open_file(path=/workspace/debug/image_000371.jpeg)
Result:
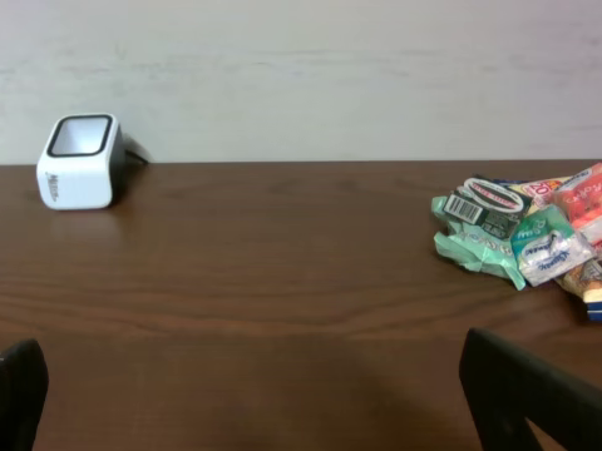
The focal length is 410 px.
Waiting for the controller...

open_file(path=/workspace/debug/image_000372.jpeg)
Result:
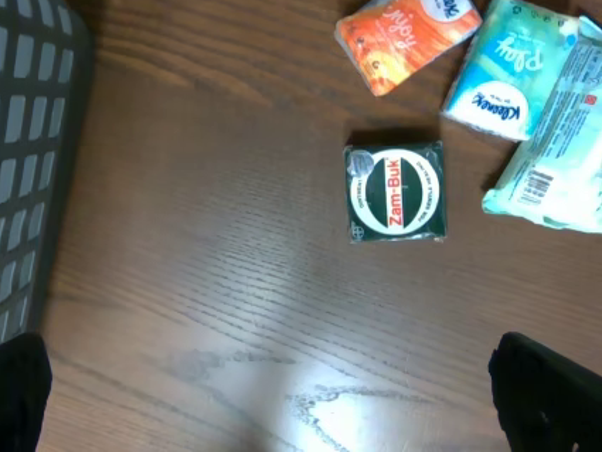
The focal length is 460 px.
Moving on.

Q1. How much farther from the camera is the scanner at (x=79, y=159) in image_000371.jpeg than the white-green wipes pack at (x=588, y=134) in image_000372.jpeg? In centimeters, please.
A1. 22.0 cm.

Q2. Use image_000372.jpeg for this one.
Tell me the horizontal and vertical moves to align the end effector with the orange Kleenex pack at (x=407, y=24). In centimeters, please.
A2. Right: 8.3 cm, up: 4.5 cm.

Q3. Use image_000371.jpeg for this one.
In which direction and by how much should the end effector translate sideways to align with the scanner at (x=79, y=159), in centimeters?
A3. Left: 19.8 cm.

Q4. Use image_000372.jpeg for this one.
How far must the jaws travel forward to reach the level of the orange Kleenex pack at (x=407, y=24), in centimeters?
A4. About 21.6 cm.

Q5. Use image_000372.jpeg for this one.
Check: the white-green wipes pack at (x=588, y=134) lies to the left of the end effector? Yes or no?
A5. No.

